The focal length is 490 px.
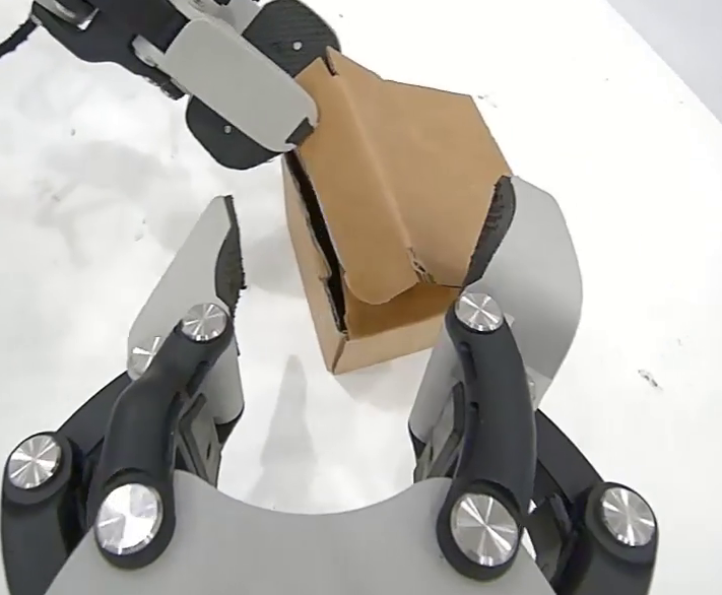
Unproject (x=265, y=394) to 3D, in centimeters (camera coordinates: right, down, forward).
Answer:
(-4.5, 4.3, 23.4)

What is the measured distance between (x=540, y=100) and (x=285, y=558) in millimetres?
303

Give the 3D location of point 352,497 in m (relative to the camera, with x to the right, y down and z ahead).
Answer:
(-0.005, 0.082, 0.226)

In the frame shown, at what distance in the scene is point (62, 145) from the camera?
25.9 cm

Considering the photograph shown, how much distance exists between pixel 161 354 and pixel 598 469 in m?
0.22

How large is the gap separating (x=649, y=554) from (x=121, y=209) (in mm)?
257

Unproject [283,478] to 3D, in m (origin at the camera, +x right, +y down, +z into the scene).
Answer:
(-0.034, 0.075, 0.225)

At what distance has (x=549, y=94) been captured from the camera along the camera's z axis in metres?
0.30

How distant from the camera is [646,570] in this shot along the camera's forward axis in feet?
0.25

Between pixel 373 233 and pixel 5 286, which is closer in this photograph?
pixel 373 233

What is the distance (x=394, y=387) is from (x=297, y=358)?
4.7 cm

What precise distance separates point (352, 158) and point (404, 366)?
4.71 inches

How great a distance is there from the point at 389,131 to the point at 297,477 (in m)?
0.15

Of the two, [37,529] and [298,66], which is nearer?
[37,529]

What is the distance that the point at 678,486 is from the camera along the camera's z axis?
0.24m

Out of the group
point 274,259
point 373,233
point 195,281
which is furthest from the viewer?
point 274,259

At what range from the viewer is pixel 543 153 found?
28.5cm

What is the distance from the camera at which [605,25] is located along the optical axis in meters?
0.32

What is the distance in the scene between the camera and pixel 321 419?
9.20 inches

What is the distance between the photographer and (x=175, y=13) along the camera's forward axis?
13.7 cm

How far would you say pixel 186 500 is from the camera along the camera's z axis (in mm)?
68

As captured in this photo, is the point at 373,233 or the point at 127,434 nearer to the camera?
the point at 127,434

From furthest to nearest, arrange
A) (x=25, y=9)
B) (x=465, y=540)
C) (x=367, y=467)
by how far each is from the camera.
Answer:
(x=25, y=9)
(x=367, y=467)
(x=465, y=540)
